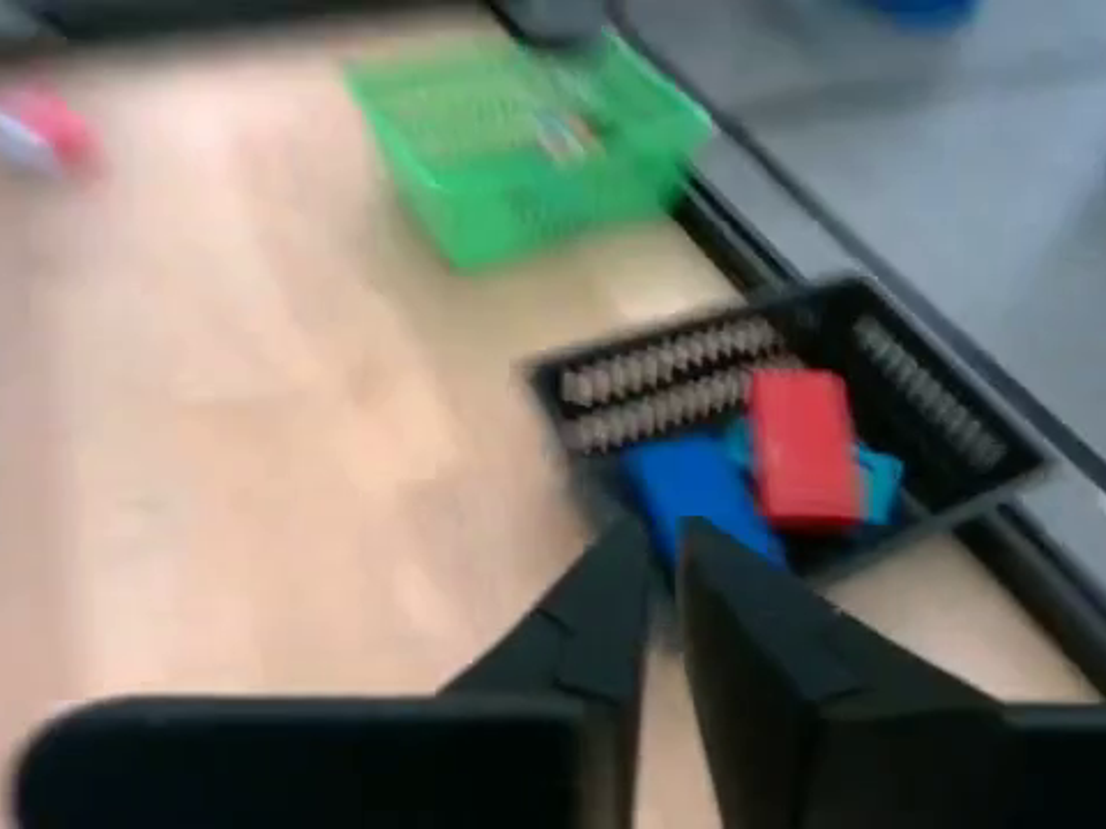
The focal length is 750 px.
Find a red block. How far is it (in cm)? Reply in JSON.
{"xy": [803, 450], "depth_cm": 27.2}
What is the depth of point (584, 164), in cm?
35.1
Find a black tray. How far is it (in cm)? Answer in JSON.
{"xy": [929, 464], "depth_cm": 28.9}
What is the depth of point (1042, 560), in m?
0.268
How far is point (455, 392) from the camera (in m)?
0.317
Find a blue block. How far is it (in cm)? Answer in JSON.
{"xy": [697, 493], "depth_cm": 27.3}
